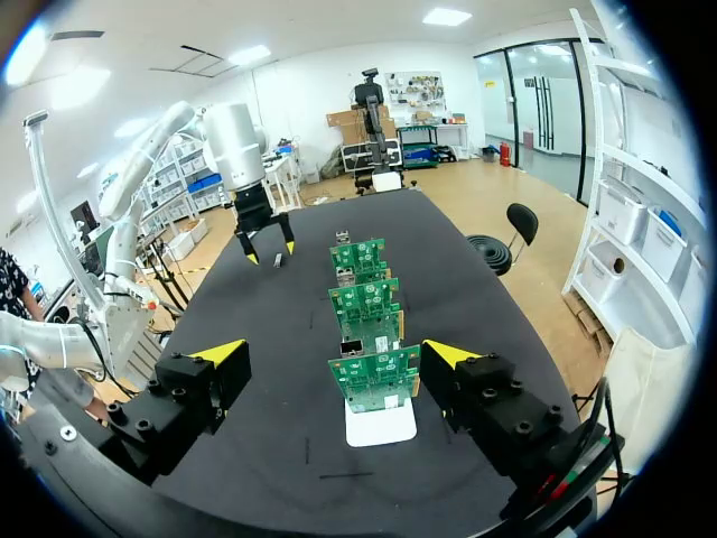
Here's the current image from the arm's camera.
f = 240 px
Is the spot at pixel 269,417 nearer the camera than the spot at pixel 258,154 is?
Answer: yes
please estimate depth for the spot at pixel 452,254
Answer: 45.4 cm
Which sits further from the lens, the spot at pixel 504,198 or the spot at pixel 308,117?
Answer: the spot at pixel 308,117
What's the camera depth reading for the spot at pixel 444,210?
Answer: 230.8 cm
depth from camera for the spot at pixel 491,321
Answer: 30.0 cm
